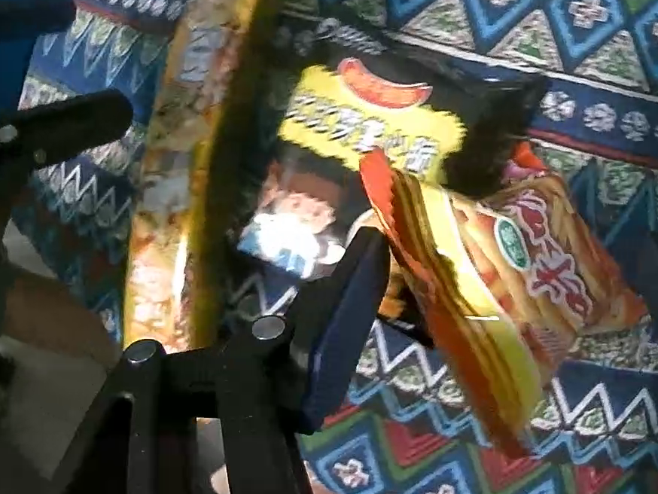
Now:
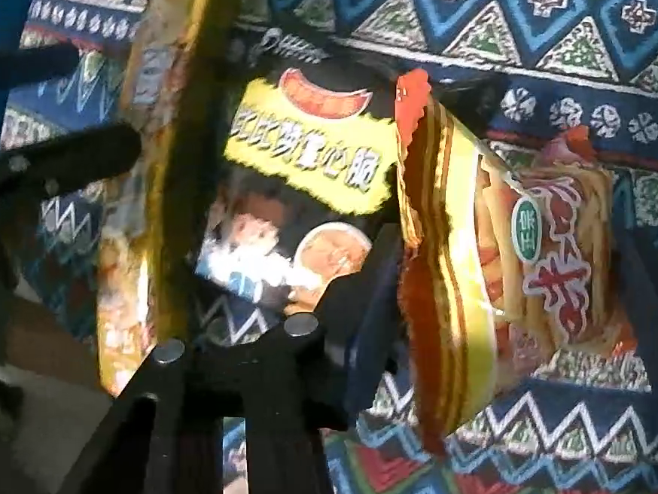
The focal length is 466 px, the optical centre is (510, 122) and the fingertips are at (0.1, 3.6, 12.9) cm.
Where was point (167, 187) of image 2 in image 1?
[212, 164]
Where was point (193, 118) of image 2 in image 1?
[243, 99]
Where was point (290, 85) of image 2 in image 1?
[349, 73]
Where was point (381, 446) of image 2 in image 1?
[410, 422]
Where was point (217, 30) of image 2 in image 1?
[266, 15]
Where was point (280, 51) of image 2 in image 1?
[338, 40]
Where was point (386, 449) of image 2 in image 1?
[415, 425]
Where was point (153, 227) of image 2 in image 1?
[195, 203]
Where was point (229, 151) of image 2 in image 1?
[286, 132]
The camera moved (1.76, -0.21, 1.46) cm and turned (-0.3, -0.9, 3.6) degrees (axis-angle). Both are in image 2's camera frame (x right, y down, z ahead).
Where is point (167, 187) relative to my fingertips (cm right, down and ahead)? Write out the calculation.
Same point in image 1: (212, 164)
Lens distortion: too large to triangulate
Depth ≈ 13.3 cm
Right of the camera ≈ -12.3 cm
Down from the camera ≈ 2.3 cm
Offset = (right, down, depth) − fingertips = (-12.3, 2.3, 13.3) − (0.1, 3.6, 12.9) = (-12.4, -1.3, 0.4) cm
Is that point where the fingertips would close? no
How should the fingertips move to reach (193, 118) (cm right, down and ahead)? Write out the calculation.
Same point in image 1: (243, 99)
Lens distortion: too large to triangulate
Depth ≈ 15.0 cm
Right of the camera ≈ -12.2 cm
Down from the camera ≈ -0.1 cm
Offset = (right, down, depth) − fingertips = (-12.2, -0.1, 15.0) − (0.1, 3.6, 12.9) = (-12.3, -3.7, 2.1) cm
Is that point where the fingertips would close? no
